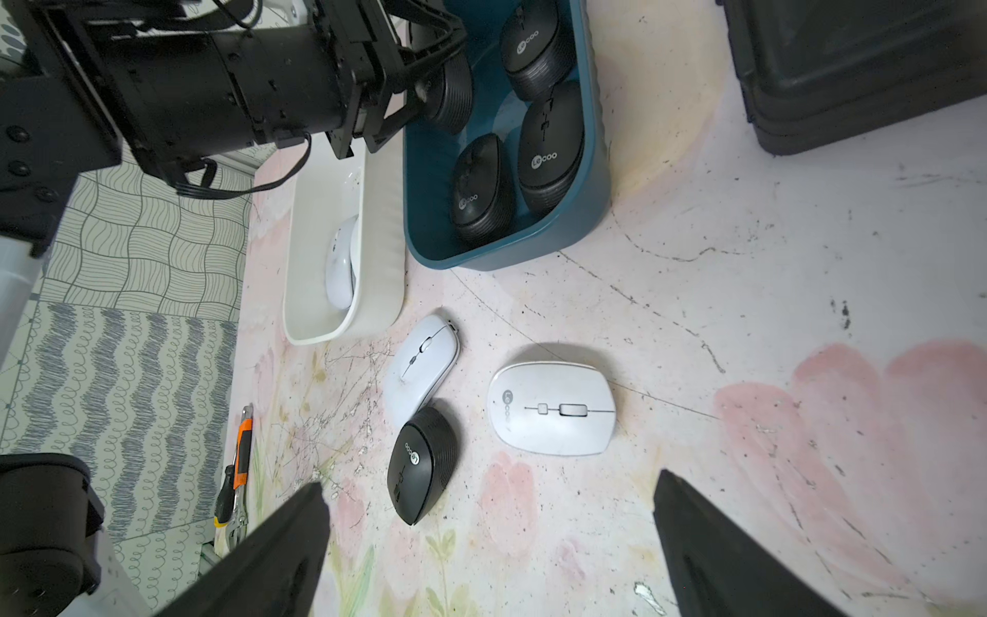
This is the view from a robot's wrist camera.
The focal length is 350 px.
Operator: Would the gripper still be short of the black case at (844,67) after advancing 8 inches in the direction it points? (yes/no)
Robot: No
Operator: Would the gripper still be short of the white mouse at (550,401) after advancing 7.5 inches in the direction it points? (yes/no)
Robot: No
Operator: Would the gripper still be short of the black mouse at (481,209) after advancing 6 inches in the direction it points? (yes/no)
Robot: Yes
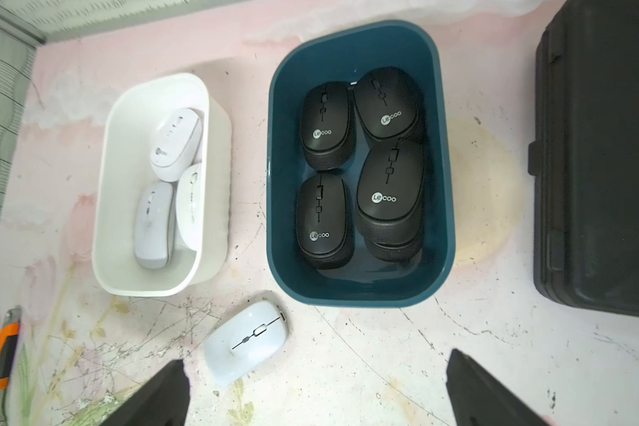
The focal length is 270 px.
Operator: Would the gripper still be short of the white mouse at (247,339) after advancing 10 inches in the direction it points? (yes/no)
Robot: No
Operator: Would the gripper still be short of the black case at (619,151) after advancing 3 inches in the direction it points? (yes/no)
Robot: Yes
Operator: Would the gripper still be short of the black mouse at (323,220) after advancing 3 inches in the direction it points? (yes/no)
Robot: Yes
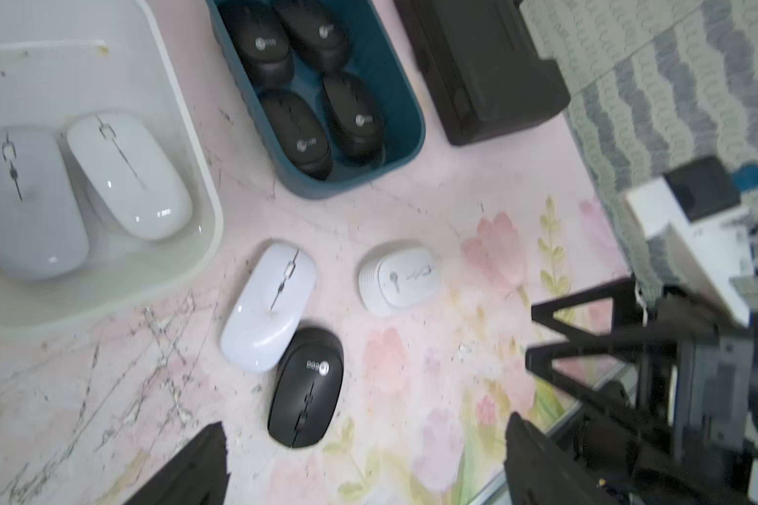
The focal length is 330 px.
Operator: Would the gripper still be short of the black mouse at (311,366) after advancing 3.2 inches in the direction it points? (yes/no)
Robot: Yes
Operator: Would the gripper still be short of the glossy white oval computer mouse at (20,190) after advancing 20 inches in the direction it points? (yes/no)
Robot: No
